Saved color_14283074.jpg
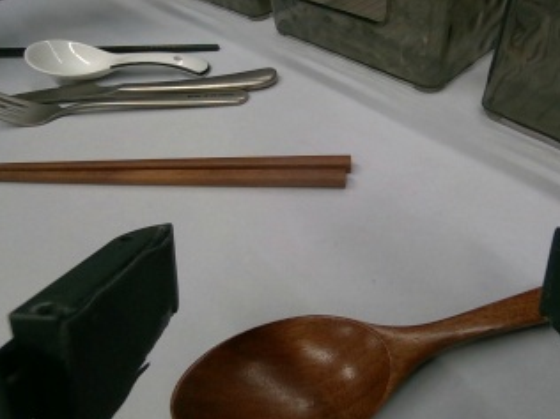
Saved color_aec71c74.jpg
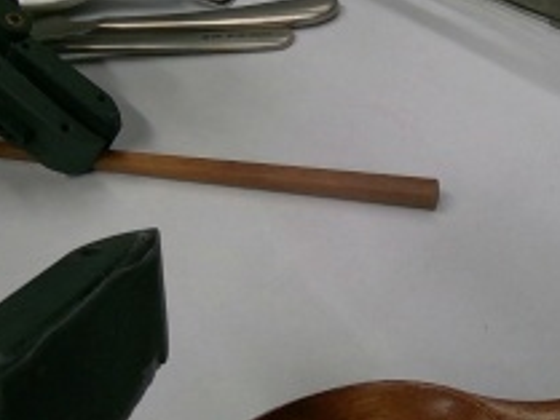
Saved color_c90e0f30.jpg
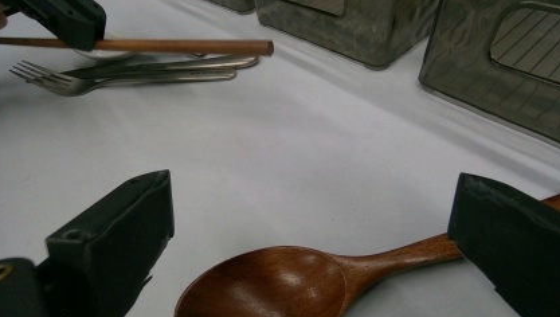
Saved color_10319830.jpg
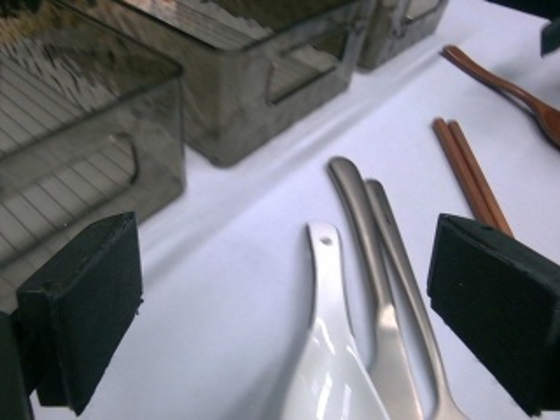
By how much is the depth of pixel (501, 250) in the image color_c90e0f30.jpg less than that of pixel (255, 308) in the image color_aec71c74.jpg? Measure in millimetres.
87

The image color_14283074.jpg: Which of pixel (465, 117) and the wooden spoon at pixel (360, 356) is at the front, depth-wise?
wooden spoon at pixel (360, 356)

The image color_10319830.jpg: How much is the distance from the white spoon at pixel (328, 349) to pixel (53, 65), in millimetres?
251

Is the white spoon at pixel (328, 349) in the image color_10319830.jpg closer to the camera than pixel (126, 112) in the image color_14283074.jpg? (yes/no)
yes

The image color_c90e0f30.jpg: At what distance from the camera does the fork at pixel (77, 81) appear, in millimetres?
262

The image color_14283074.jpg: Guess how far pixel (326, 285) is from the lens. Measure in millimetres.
146

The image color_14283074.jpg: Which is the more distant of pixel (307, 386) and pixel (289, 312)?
pixel (289, 312)

